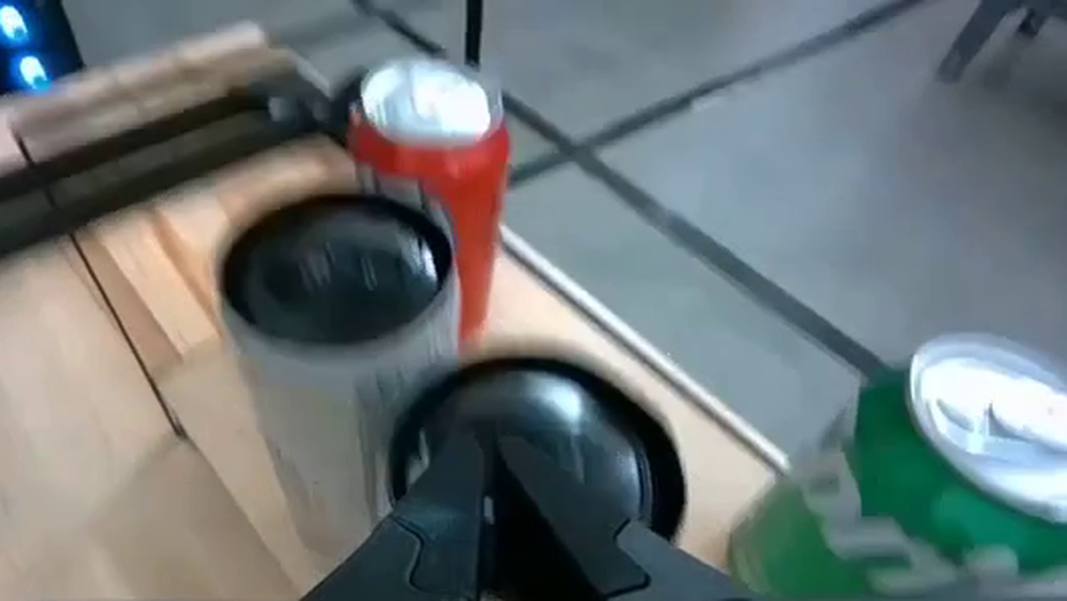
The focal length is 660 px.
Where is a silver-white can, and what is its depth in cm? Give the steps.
Position in the image: (335, 273)
Edge pixels: (254, 406), (456, 340)
Apparent size = sqrt((456 - 254)**2 + (406 - 340)**2) = 213 px
Real size ~ 5.1 cm
Depth = focal length * real size / apparent size = 660 * 5.1 / 213 = 15.8 cm
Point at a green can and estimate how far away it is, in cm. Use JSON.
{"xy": [932, 503], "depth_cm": 16.6}
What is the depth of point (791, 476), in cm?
21.9
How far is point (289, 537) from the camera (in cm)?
27.1
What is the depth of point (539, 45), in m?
2.291
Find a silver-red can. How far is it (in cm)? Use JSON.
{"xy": [426, 124], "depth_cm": 24.2}
